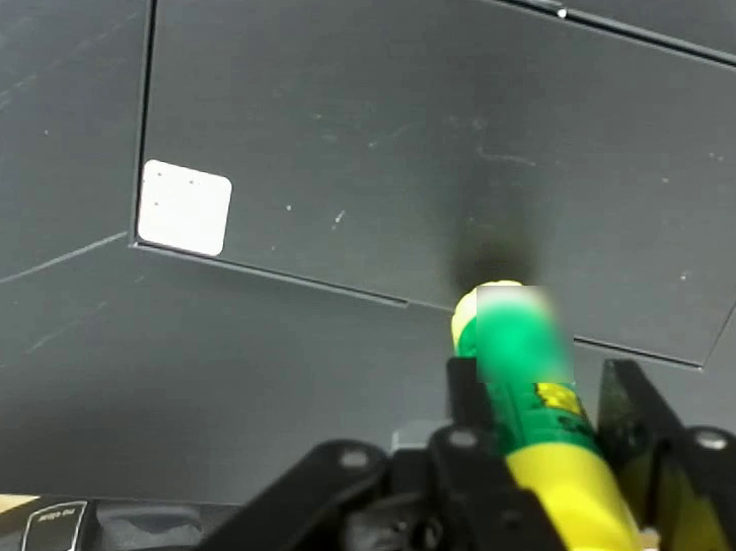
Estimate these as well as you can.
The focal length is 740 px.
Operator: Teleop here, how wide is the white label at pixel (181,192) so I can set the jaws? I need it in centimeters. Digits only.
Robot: 2.7
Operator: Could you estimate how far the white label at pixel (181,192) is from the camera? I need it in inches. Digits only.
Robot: 8.9
